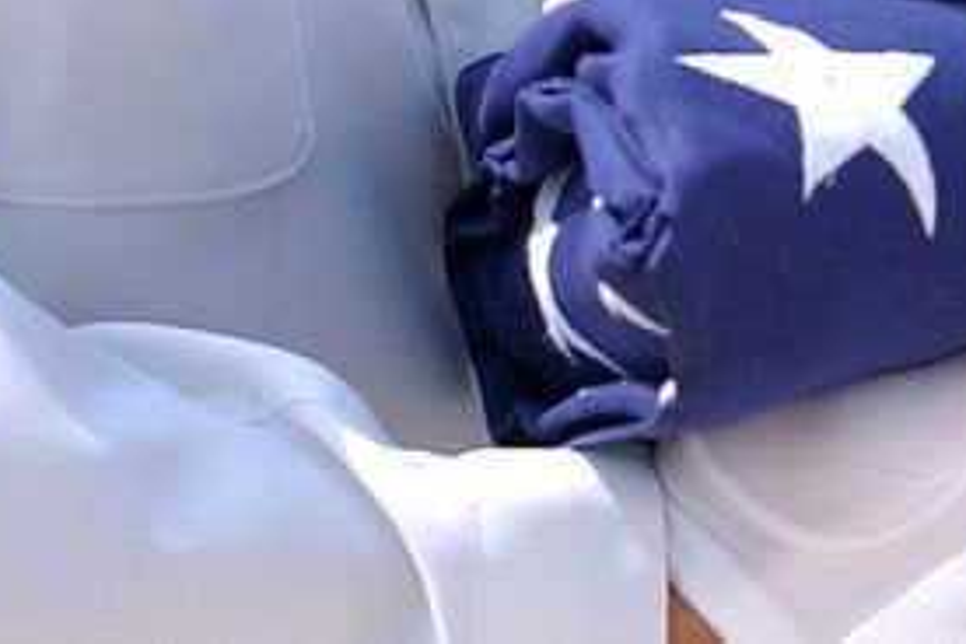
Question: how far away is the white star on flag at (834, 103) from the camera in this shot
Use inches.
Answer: 68.0 inches

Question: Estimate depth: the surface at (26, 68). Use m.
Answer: 1.855 metres

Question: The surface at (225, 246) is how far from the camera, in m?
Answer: 1.905 metres

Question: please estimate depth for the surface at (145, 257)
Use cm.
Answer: 188.0 centimetres

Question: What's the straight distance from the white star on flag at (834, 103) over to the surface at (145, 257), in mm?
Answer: 277 millimetres

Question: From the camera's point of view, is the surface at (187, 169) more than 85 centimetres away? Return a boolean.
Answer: true

